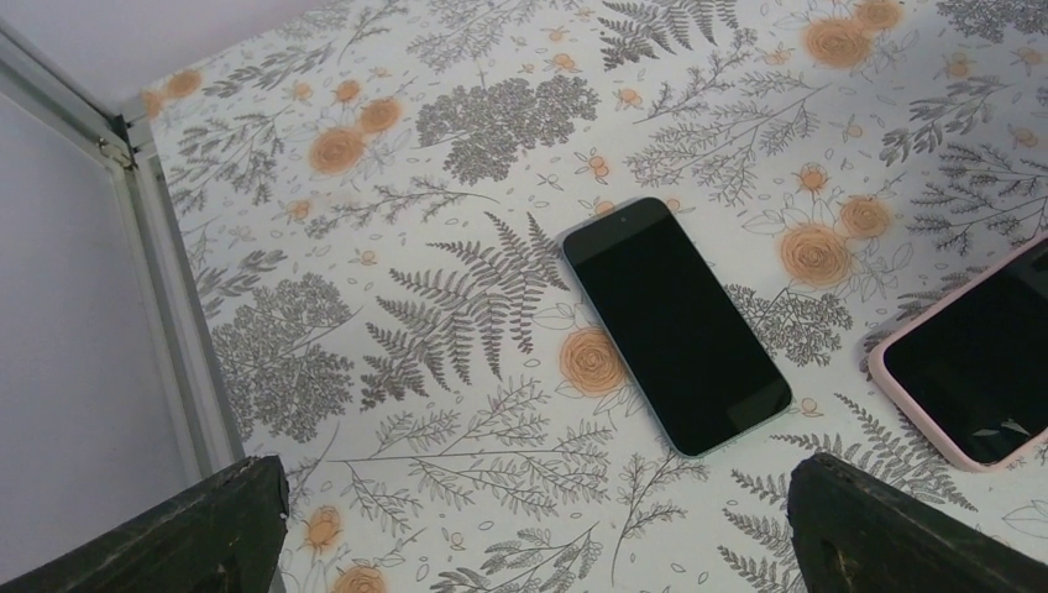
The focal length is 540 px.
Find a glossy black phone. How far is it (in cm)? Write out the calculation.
Pixel: (711, 382)
Opposite edges: (613, 213), (741, 434)
Apparent size = √((741 - 613)² + (434 - 213)²) = 255 px
Actual size ≈ 14.5 cm
Distance = focal length · actual size / apparent size = 540 · 14.5 / 255 = 30.7 cm
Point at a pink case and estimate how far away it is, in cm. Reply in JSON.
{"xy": [885, 382], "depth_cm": 27.8}
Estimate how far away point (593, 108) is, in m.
0.38
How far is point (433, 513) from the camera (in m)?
0.28
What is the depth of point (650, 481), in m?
0.28
